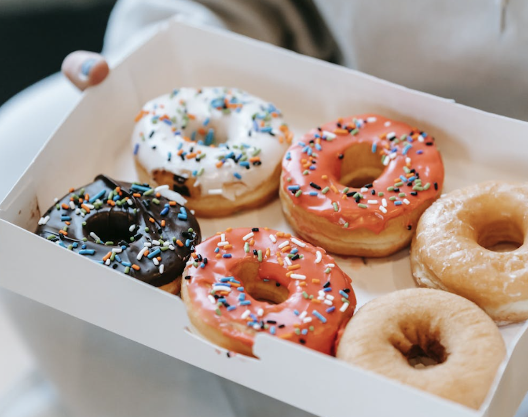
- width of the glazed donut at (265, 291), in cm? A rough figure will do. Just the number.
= 9
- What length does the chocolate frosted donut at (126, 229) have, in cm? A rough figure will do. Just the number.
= 8
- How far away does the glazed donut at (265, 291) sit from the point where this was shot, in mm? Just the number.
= 574
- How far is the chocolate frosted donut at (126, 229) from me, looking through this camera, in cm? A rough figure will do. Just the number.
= 60
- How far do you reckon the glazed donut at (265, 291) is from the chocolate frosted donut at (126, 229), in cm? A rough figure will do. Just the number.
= 9
